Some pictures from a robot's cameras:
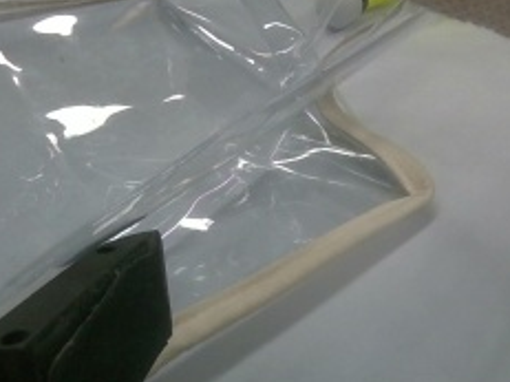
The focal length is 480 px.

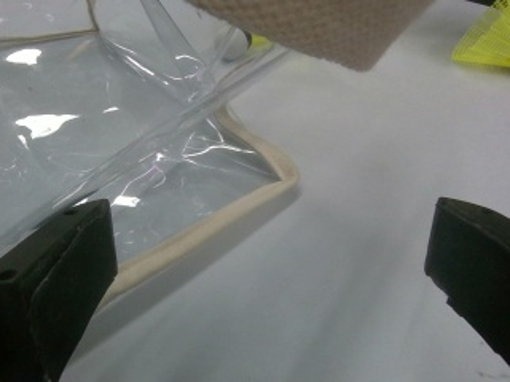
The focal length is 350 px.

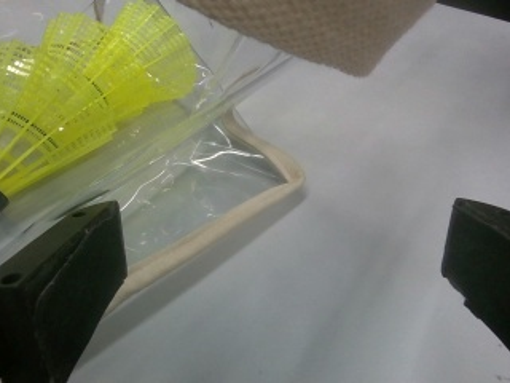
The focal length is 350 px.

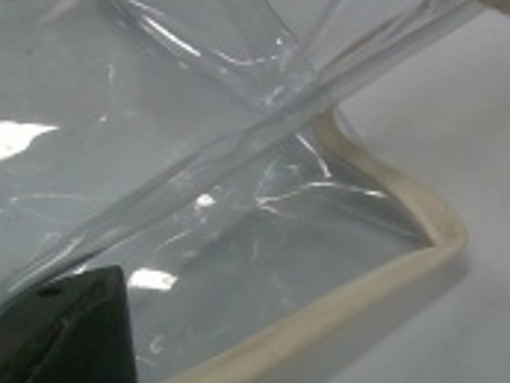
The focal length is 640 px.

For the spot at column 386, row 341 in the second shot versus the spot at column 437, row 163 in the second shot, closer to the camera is the spot at column 386, row 341 in the second shot.
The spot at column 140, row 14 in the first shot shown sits 0.299 meters from the camera.
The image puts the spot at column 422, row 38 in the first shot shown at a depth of 0.282 meters.
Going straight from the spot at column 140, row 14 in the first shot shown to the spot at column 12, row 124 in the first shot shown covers 0.114 meters.
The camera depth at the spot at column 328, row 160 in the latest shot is 0.214 meters.
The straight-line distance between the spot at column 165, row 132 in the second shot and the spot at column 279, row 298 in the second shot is 0.120 meters.
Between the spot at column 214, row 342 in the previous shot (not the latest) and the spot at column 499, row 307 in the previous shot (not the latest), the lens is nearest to the spot at column 499, row 307 in the previous shot (not the latest).
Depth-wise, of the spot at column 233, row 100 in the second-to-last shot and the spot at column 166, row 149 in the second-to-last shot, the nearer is the spot at column 166, row 149 in the second-to-last shot.
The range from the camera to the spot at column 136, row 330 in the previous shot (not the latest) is 0.128 meters.
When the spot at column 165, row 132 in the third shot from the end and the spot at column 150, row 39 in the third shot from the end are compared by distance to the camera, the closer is the spot at column 165, row 132 in the third shot from the end.
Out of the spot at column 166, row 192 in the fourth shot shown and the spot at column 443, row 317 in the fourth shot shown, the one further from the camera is the spot at column 166, row 192 in the fourth shot shown.
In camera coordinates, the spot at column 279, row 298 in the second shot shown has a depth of 0.143 meters.
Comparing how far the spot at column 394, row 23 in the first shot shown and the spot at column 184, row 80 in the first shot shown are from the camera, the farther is the spot at column 394, row 23 in the first shot shown.
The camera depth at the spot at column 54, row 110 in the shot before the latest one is 0.160 meters.
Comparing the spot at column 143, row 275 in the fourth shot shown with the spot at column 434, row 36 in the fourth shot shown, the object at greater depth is the spot at column 434, row 36 in the fourth shot shown.
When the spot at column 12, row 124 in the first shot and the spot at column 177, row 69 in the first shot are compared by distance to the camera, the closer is the spot at column 12, row 124 in the first shot.
